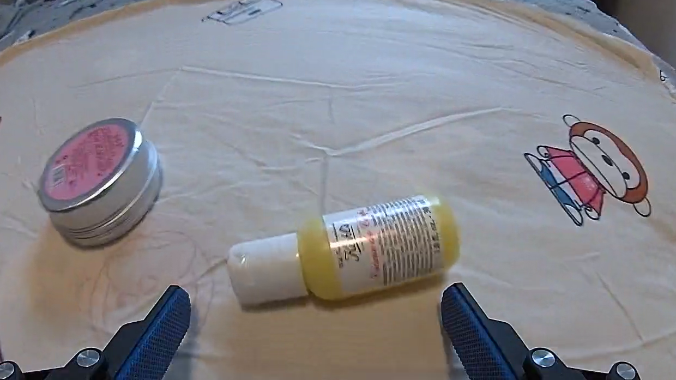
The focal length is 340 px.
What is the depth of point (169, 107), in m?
0.207
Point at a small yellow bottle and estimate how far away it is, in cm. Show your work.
Location: (363, 250)
Endpoints: (334, 213), (353, 295)
Size in the image = √((353 − 334)² + (295 − 213)²) = 84 px
Real size ≈ 2.9 cm
Distance from the camera = focal length × real size / size in the image = 340 × 2.9 / 84 = 11.7 cm
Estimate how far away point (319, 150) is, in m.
0.174
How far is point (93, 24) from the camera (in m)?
0.373
